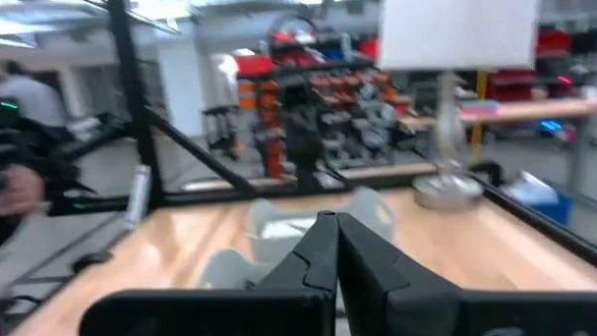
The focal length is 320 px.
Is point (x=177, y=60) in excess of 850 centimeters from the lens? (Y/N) N
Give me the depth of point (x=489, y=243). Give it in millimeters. Around 467 millimeters.
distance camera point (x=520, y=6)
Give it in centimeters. It's about 47.4 centimeters away.
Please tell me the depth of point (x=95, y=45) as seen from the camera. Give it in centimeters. It's 408.4 centimeters away.
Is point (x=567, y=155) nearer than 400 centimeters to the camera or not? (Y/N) Y
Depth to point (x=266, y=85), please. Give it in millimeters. About 2497 millimeters.
